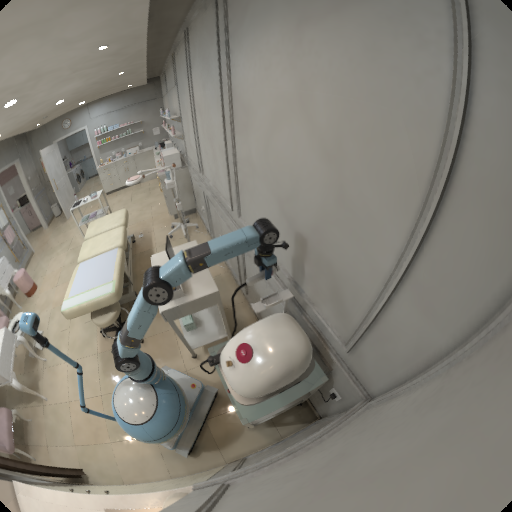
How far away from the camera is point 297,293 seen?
1.064 m

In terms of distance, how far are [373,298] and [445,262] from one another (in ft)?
0.909

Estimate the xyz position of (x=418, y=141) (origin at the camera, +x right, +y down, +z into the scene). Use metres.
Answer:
(0.325, -0.229, 0.297)

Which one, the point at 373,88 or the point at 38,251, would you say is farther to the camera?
the point at 38,251

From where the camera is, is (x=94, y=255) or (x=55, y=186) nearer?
(x=94, y=255)

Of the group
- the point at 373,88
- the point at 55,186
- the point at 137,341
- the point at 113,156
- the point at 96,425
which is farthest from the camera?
the point at 113,156

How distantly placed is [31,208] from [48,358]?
5070 millimetres

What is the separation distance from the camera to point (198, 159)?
7.219 feet

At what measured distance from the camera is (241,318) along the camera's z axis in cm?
213.7

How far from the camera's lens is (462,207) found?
260 mm

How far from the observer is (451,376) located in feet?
0.735

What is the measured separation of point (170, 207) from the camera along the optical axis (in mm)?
3427

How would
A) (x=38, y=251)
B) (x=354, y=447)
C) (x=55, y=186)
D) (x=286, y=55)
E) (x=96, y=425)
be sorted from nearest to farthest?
1. (x=354, y=447)
2. (x=286, y=55)
3. (x=96, y=425)
4. (x=38, y=251)
5. (x=55, y=186)

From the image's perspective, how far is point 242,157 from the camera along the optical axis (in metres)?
1.117

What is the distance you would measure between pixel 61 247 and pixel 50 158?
2.552 meters

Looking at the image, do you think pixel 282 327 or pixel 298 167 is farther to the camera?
pixel 282 327

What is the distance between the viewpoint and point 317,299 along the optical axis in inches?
35.29

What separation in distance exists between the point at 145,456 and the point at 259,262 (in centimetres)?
191.6

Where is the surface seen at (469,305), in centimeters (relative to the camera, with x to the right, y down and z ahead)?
(45.1, 10.5, 28.1)

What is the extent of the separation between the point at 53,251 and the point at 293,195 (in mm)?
5080

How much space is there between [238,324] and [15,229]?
5.307 m

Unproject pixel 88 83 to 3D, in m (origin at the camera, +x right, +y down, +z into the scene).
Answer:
(-2.480, -2.554, 1.699)

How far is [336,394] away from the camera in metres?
0.956
